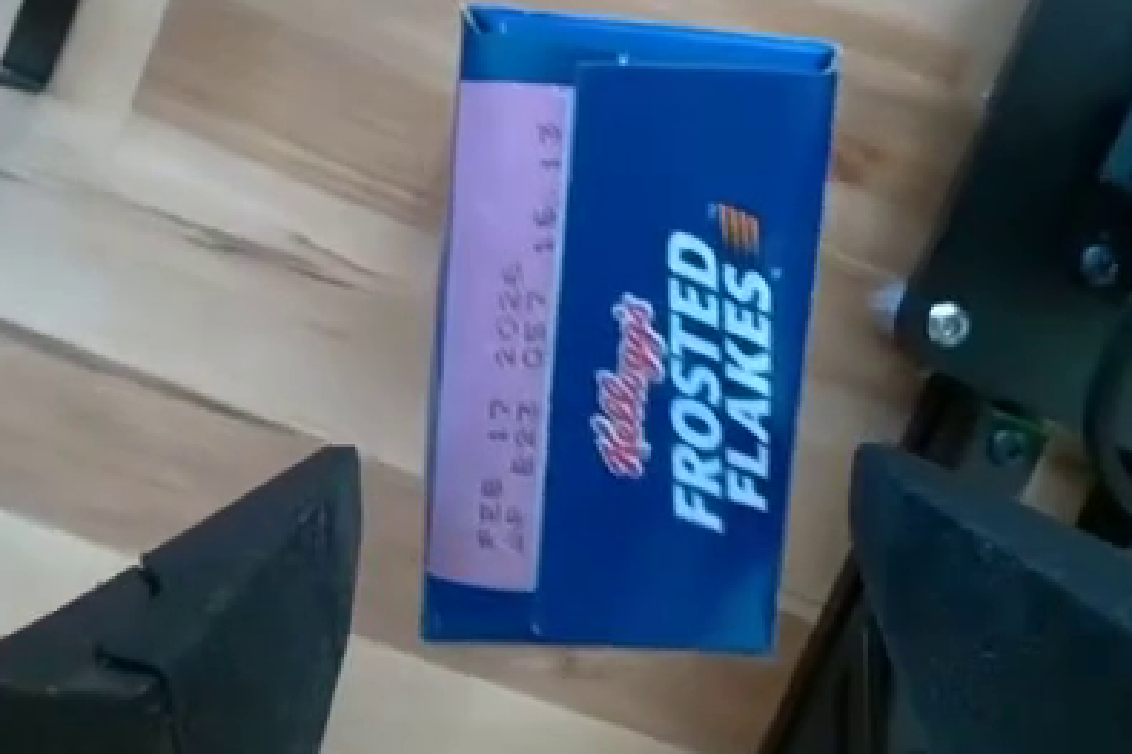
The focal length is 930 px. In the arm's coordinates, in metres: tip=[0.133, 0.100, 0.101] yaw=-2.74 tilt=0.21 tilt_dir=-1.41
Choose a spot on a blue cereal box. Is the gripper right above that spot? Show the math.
Blue cereal box: at (637, 440)
Spot straight below the gripper: (623, 484)
Gap right in the picture ~ 0.000 m
Gap up in the picture ~ 0.008 m
Picture right, in the arm's axes = (cos(yaw), sin(yaw)) = (cos(-2.74), sin(-2.74)) = (-0.920, -0.391)
Picture up, in the arm's axes = (-sin(yaw), cos(yaw)) = (0.391, -0.920)
Move = gap right * picture right + gap up * picture up = 0.000 * (-0.920, -0.391) + 0.008 * (0.391, -0.920) = (0.003, -0.007) m
Target = tip + move = (0.133, 0.100) + (0.003, -0.007) = (0.136, 0.093) m
Length of the move = sqrt(0.003**2 + (-0.007)**2) = 0.008 m
Lined up (within 0.02 m)? 0.008 < 0.02, so yes
